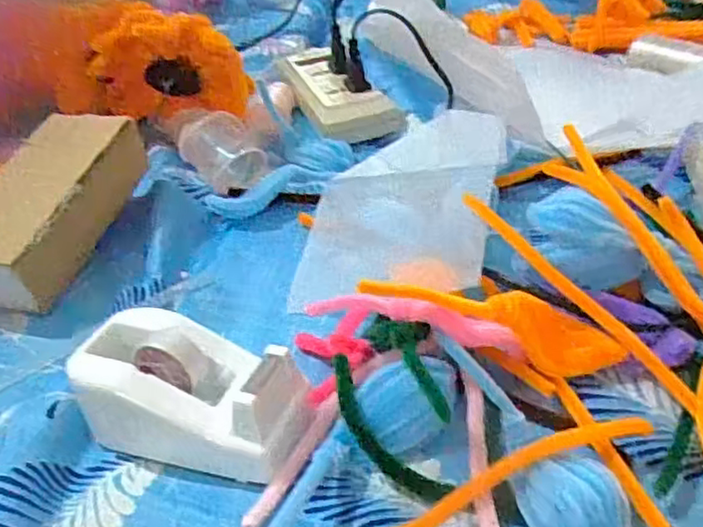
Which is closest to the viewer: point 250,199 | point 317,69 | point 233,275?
point 233,275

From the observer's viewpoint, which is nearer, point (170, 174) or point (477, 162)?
point (477, 162)

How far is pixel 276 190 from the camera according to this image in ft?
1.561

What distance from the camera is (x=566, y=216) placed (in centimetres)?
35.0

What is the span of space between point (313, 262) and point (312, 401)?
0.399 ft

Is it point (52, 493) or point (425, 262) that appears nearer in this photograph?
point (52, 493)

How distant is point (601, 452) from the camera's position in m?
0.276

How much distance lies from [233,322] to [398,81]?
0.300 m

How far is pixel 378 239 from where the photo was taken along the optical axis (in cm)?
40.7

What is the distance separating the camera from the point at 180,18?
0.487 meters

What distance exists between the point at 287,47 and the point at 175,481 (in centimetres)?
51.2

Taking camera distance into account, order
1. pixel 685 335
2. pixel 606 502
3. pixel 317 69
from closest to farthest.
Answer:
pixel 606 502, pixel 685 335, pixel 317 69

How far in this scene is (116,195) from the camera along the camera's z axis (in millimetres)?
443

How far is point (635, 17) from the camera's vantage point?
25.01 inches

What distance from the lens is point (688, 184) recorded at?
431 mm

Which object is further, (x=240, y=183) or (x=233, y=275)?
(x=240, y=183)

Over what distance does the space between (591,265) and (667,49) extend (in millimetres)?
342

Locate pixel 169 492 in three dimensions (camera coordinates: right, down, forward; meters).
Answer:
(-0.077, 0.098, 0.290)

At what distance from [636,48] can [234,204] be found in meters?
0.393

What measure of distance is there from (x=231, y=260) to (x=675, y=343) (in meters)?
0.262

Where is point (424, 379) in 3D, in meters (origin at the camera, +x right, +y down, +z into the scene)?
(0.031, 0.049, 0.283)

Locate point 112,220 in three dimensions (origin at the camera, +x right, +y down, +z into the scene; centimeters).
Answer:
(-15.3, -2.8, 44.0)

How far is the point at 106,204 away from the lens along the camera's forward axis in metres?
0.435
